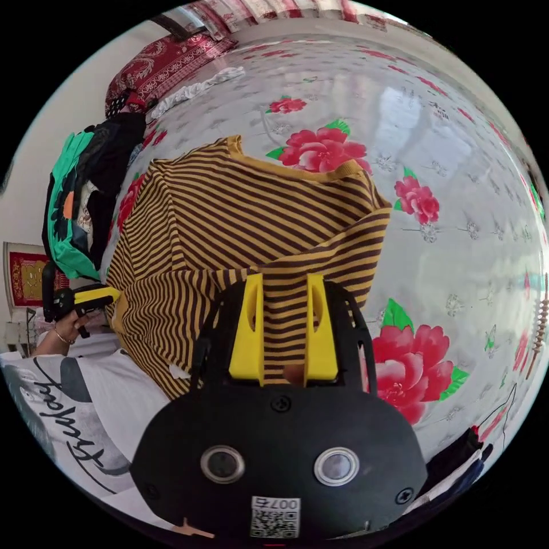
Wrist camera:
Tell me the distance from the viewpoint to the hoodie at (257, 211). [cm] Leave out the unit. 20.5
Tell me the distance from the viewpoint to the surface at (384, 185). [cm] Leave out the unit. 16.7
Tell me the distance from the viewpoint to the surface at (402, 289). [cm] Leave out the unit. 16.1
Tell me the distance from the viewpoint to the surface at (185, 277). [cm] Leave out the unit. 21.2
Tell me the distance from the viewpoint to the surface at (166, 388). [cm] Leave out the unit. 23.1
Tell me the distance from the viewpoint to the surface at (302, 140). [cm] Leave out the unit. 19.9
